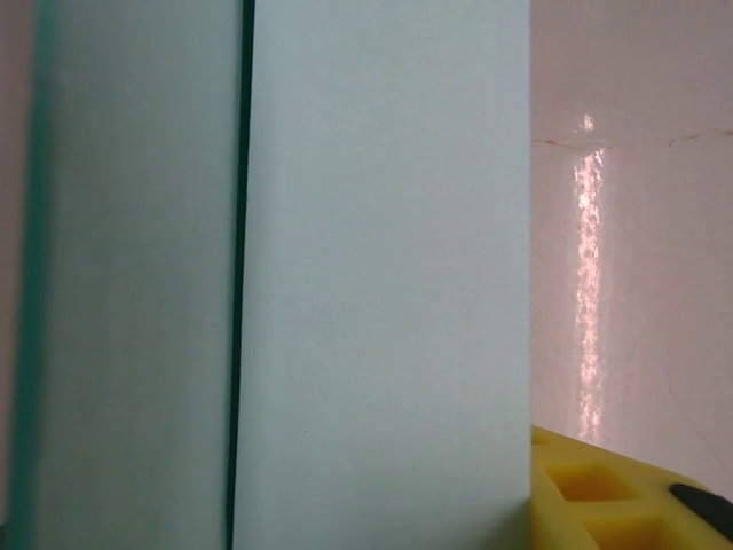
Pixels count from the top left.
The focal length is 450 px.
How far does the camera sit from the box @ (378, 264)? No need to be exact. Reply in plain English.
The box @ (378, 264) sits about 64 mm away.
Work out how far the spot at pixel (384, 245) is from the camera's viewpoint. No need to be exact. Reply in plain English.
Estimated at 64 mm.
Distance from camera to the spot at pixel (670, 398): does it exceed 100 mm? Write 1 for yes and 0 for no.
1
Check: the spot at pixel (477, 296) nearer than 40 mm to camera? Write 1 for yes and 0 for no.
0
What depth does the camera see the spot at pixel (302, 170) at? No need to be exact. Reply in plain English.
Its depth is about 64 mm.
